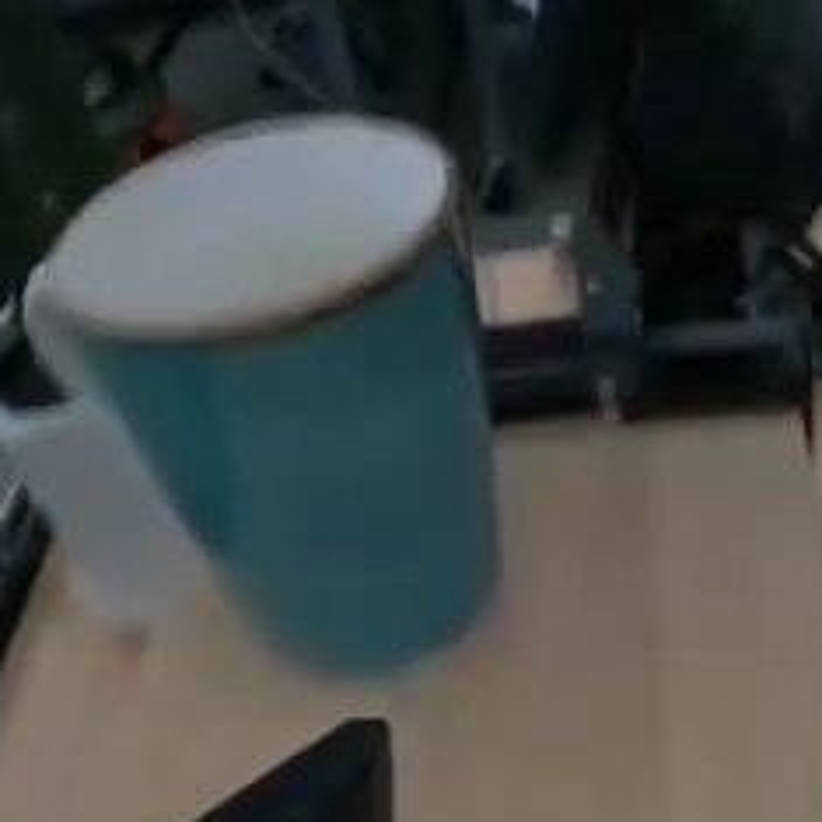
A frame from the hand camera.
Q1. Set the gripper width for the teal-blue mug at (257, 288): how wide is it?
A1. 8.1 centimeters

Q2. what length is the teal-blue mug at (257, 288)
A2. 13.2 centimeters

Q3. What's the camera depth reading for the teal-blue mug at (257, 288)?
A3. 22.9 centimeters

